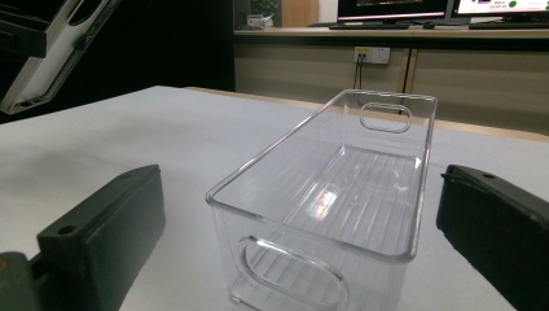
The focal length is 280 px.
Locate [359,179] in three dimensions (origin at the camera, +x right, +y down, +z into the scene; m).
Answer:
(0.087, 0.025, 0.289)

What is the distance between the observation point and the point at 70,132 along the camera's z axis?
1.470 ft

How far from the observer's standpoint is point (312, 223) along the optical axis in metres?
0.233

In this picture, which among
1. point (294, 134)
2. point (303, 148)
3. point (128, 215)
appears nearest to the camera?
point (128, 215)

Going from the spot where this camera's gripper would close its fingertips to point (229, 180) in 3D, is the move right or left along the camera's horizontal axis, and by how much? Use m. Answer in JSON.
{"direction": "left", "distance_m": 0.034}

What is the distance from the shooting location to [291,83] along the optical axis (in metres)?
1.724

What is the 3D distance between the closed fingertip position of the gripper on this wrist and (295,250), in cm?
3.9

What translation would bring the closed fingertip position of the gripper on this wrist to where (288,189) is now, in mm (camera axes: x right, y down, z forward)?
(3, 23, 125)

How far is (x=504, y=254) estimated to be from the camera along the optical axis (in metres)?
0.067

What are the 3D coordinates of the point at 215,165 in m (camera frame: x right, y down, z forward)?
(-0.069, 0.012, 0.331)

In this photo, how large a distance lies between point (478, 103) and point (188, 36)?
1.477m

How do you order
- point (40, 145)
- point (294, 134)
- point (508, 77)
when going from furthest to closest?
point (508, 77) → point (40, 145) → point (294, 134)

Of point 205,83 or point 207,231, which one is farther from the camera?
point 205,83

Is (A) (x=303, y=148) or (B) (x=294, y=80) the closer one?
(A) (x=303, y=148)

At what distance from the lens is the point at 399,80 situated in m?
1.430

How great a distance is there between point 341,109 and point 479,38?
0.894 meters

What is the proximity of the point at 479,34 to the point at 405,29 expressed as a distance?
58.3 cm

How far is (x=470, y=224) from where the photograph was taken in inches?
3.02

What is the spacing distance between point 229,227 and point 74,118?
1.704 ft

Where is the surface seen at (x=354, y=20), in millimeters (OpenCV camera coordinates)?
(503, -847, 1762)

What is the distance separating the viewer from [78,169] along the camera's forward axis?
335mm

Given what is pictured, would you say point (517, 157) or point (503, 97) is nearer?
point (517, 157)

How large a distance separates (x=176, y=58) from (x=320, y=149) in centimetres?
146.4

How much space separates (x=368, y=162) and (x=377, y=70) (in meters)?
1.293

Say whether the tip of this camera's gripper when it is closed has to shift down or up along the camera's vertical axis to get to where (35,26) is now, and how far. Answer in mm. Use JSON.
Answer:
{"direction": "up", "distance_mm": 145}

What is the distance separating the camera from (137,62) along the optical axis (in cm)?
128.9

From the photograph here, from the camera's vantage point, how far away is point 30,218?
0.827 feet
